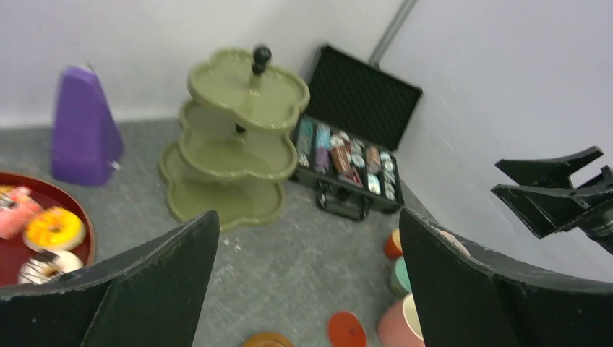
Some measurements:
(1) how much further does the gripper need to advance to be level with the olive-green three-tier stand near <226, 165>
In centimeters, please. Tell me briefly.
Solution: 26.9 cm in the pointing direction.
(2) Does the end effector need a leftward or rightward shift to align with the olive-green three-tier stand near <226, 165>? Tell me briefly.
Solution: Left, I think.
